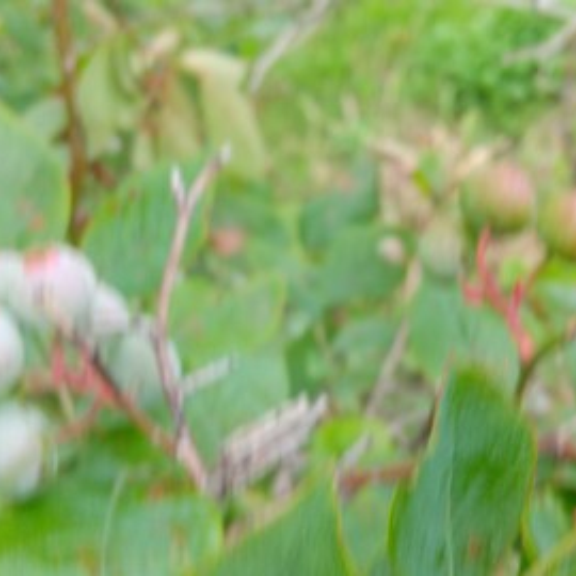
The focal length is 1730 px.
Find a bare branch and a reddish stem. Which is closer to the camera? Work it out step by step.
Bare branch: at (265, 444), depth: about 19.6 cm
Reddish stem: at (500, 299), depth: about 24.3 cm
Compare the depths: 19.6 < 24.3
Closer: bare branch
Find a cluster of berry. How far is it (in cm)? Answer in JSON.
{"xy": [3, 353], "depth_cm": 19.5}
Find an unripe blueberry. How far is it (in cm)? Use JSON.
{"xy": [11, 451], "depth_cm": 19.2}
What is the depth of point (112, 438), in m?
0.208
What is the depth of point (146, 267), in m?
0.224
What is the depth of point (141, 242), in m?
0.225
